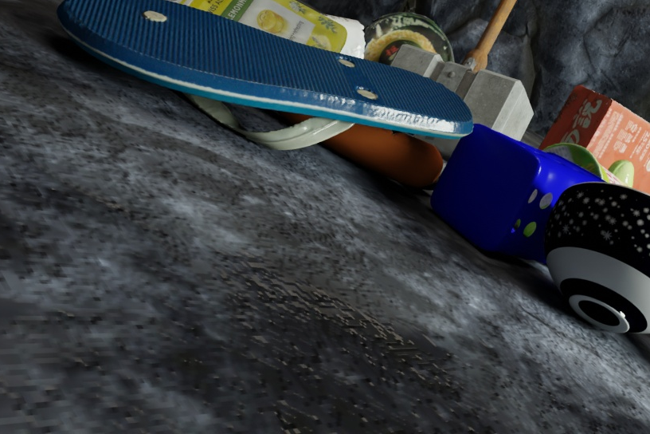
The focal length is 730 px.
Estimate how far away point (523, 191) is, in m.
0.544
